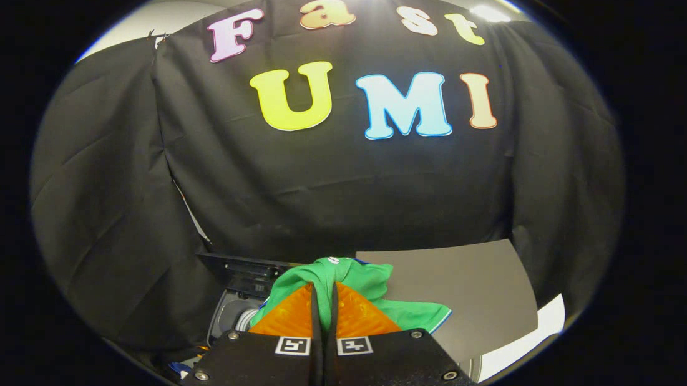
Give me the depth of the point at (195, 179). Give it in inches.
Somewhere near 28.5 in.
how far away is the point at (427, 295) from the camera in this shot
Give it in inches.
Depth: 11.7 in.
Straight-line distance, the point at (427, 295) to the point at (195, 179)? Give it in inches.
About 37.2 in, straight-line.
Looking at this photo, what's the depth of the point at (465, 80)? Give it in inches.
Its depth is about 24.4 in.
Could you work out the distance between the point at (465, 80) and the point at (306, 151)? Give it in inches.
About 30.7 in apart.
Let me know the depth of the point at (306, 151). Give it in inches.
31.4 in from the camera.
